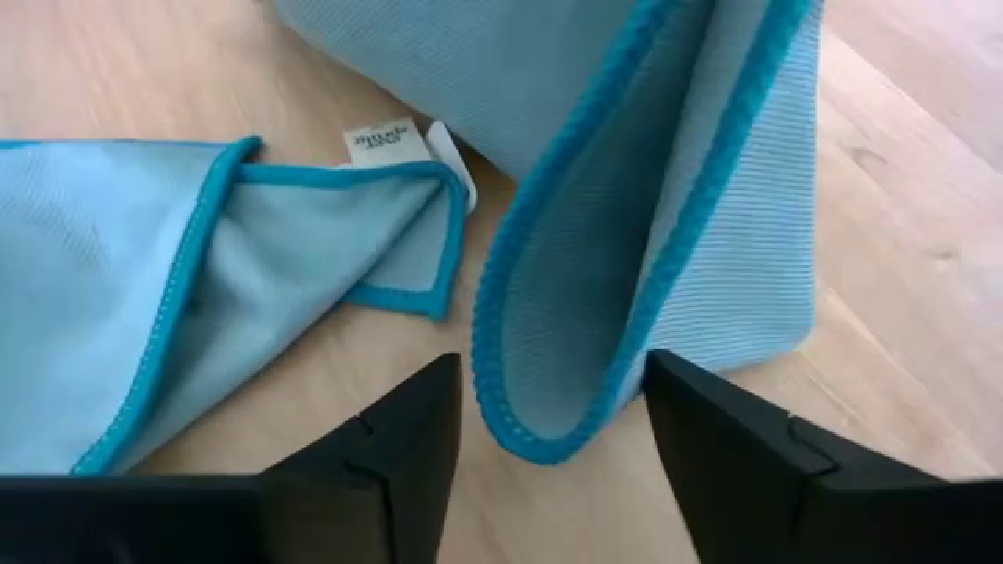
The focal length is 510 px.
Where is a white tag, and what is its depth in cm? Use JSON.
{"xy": [387, 143], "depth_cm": 17.1}
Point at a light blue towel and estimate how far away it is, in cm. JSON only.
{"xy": [182, 251], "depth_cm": 13.2}
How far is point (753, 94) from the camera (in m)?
0.08
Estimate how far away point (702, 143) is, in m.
0.09
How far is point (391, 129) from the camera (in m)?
0.17
